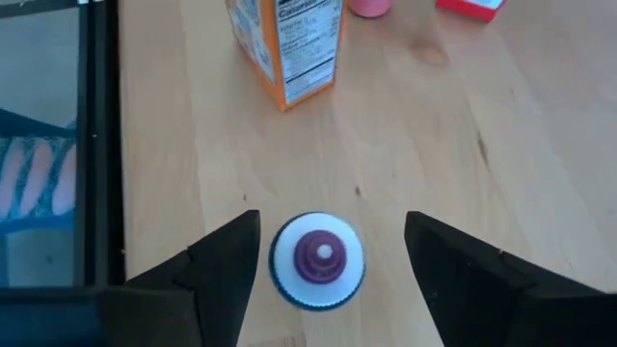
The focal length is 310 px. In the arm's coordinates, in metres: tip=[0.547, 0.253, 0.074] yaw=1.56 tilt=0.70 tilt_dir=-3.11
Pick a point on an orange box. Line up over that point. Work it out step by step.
Orange box: pixel (287, 30)
Where the gripper would land: (337, 225)
Offset right in the image ≈ -0.020 m
Offset up in the image ≈ 0.091 m
Image right, in the arm's axes = (cos(yaw), sin(yaw)) = (cos(1.56), sin(1.56)) = (0.011, 1.000)
Image up, in the arm's axes = (-sin(yaw), cos(yaw)) = (-1.000, 0.011)
Move = offset right × image right + offset up × image up = -0.020 × (0.011, 1.000) + 0.091 × (-1.000, 0.011) = (-0.091, -0.019) m
New position = tip + move = (0.547, 0.253) + (-0.091, -0.019) = (0.456, 0.234) m
Length of the move = √((-0.091)² + (-0.019)²) = 0.093 m
Lined up to begin with (within 0.02 m)? 0.093 ≥ 0.02, so no
